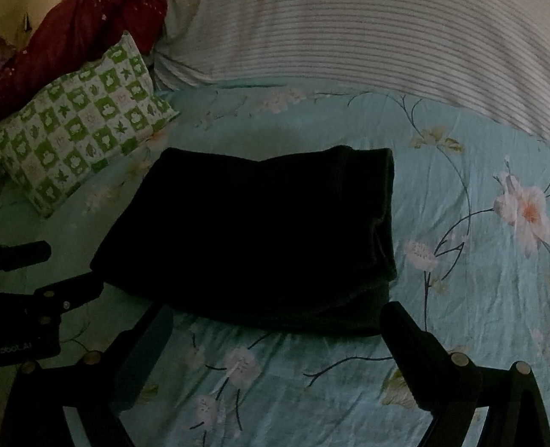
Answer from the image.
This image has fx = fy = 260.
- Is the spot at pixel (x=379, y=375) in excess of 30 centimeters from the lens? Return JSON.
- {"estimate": false}
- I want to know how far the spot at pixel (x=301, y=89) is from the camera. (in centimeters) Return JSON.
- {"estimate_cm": 36.3}
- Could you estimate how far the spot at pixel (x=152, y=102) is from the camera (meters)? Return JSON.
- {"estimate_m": 0.415}
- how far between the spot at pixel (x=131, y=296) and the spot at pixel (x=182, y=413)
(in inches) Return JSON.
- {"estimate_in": 4.1}
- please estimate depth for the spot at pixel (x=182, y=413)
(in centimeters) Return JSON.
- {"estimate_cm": 13.3}
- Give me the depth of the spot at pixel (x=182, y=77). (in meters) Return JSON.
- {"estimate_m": 0.481}
